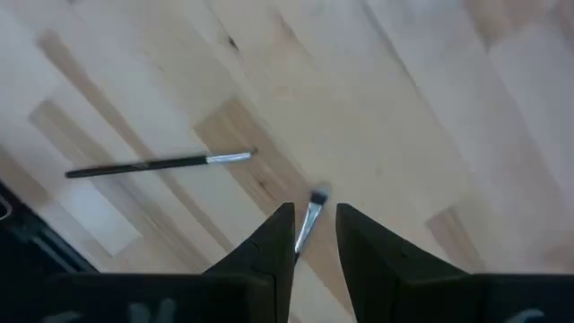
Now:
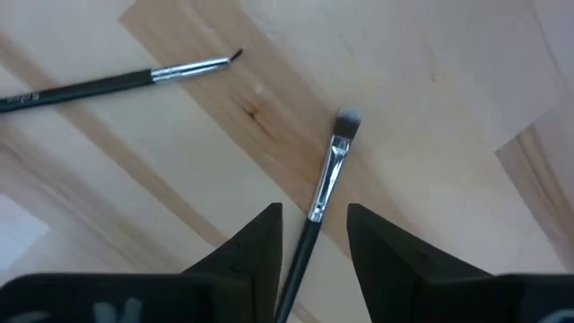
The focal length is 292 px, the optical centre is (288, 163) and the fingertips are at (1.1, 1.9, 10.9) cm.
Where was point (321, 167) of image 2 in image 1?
[302, 219]
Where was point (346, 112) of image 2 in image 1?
[320, 189]
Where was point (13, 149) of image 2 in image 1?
[132, 193]
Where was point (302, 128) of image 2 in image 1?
[292, 195]
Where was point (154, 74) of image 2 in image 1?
[208, 158]
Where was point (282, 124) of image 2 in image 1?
[280, 191]
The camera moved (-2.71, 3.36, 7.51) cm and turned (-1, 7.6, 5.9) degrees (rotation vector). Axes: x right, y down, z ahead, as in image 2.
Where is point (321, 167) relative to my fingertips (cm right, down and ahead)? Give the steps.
Match in image 1: (302, 219)
Lens distortion: small
Corrected for the turn = (302, 219) rotated by (1, -7.6, -5.9) degrees = (269, 214)
Disparity in x = 269 - 321 = -52 px
Pixels from centre = 269 - 288 = -19 px
Depth = (focal length * move right - pixels from centre * move ahead) / disparity = (292 * (-2.71) - (-19) * 7.51) / (-52) = (-791.32 - (-142.69)) / (-52) = -648.63 / (-52) = 12.5 cm
Right of the camera = (x - centre x) * depth / focal length = (321 - 288) * 12.5 / 292 = 1.4 cm
Down from the camera = (y - centre y) * depth / focal length = (167 - 163) * 12.5 / 292 = 0.2 cm
From the fingertips = (right, down, depth) - fingertips = (1.4, 0.2, 12.5) - (1.1, 1.9, 10.9) = (0.3, -1.7, 1.6) cm
Would closing now pinch that exact spot? no
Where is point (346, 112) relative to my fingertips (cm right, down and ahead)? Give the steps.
Match in image 1: (320, 189)
Lens distortion: small
Corrected for the turn = (320, 189) rotated by (1, -7.6, -5.9) degrees = (283, 182)
Disparity in y = 182 - 112 = 70 px
Pixels from centre = 182 - 163 = 19 px
Depth = (focal length * move down - pixels from centre * move ahead) / disparity = (292 * 3.36 - 19 * 7.51) / 70 = (981.12 - 142.69) / 70 = 838.43 / 70 = 12.0 cm
Right of the camera = (x - centre x) * depth / focal length = (346 - 288) * 12.0 / 292 = 2.4 cm
Down from the camera = (y - centre y) * depth / focal length = (112 - 163) * 12.0 / 292 = -2.1 cm
From the fingertips = (right, down, depth) - fingertips = (2.4, -2.1, 12.0) - (1.1, 1.9, 10.9) = (1.3, -4.0, 1.1) cm
Would closing now pinch that exact spot? no
